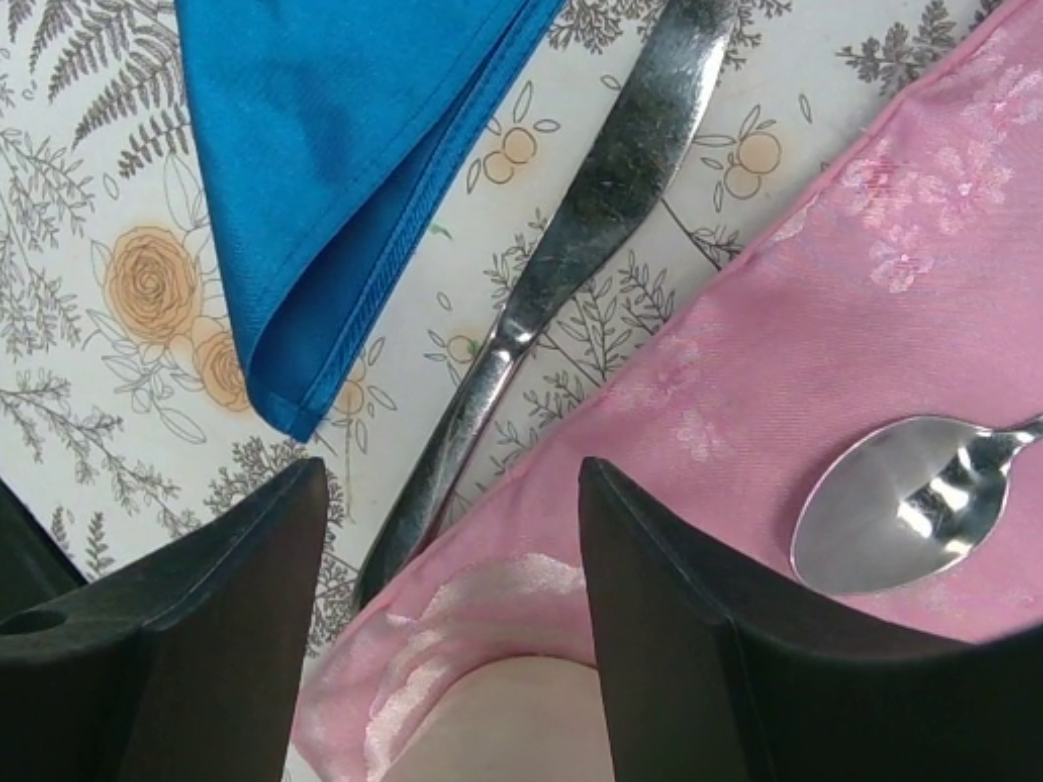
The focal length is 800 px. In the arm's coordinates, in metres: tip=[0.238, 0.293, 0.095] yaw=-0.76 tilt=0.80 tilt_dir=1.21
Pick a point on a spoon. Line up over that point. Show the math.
Spoon: at (912, 496)
Going straight down, the gripper lands at: (558, 402)
Offset right in the picture ≈ 0.087 m
Offset up in the picture ≈ -0.013 m
Picture right, in the arm's axes = (cos(yaw), sin(yaw)) = (cos(-0.76), sin(-0.76)) = (0.725, -0.689)
Picture up, in the arm's axes = (-sin(yaw), cos(yaw)) = (0.689, 0.725)
Move = offset right × picture right + offset up × picture up = 0.087 × (0.725, -0.689) + (-0.013) × (0.689, 0.725) = (0.054, -0.069) m
New position = tip + move = (0.238, 0.293) + (0.054, -0.069) = (0.292, 0.224) m
Length of the move = √(0.054² + (-0.069)²) = 0.088 m
Lined up to begin with (within 0.02 m)? 0.088 ≥ 0.02, so no
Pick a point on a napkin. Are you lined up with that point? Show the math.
Napkin: at (930, 279)
Going straight down, the gripper lands at: (558, 402)
Offset right in the picture ≈ 0.087 m
Offset up in the picture ≈ 0.037 m
Picture right, in the arm's axes = (cos(yaw), sin(yaw)) = (cos(-0.76), sin(-0.76)) = (0.725, -0.689)
Picture up, in the arm's axes = (-sin(yaw), cos(yaw)) = (0.689, 0.725)
Move = offset right × picture right + offset up × picture up = 0.087 × (0.725, -0.689) + 0.037 × (0.689, 0.725) = (0.089, -0.033) m
New position = tip + move = (0.238, 0.293) + (0.089, -0.033) = (0.327, 0.260) m
Length of the move = √(0.089² + (-0.033)²) = 0.095 m
Lined up (within 0.02 m)? 0.095 ≥ 0.02, so no
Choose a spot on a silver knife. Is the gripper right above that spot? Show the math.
Silver knife: at (643, 142)
Going straight down, the gripper lands at: (558, 402)
Offset right in the picture ≈ 0.022 m
Offset up in the picture ≈ 0.069 m
Picture right, in the arm's axes = (cos(yaw), sin(yaw)) = (cos(-0.76), sin(-0.76)) = (0.725, -0.689)
Picture up, in the arm's axes = (-sin(yaw), cos(yaw)) = (0.689, 0.725)
Move = offset right × picture right + offset up × picture up = 0.022 × (0.725, -0.689) + 0.069 × (0.689, 0.725) = (0.063, 0.035) m
New position = tip + move = (0.238, 0.293) + (0.063, 0.035) = (0.301, 0.328) m
Length of the move = √(0.063² + 0.035²) = 0.072 m
Lined up (within 0.02 m)? 0.072 ≥ 0.02, so no
